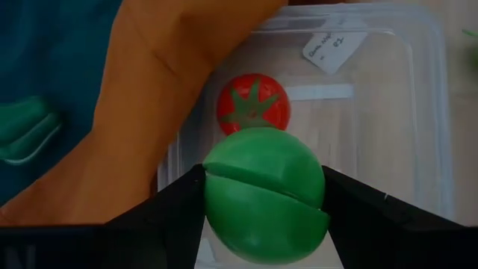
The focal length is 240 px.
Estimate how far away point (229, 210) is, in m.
0.081
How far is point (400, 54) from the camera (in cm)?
21.1
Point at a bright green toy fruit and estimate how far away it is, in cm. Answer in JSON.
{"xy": [267, 220], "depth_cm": 7.7}
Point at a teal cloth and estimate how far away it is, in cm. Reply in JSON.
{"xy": [54, 30], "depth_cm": 22.2}
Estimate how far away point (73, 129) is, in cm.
21.7
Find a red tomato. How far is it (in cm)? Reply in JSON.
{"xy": [252, 101], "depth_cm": 16.3}
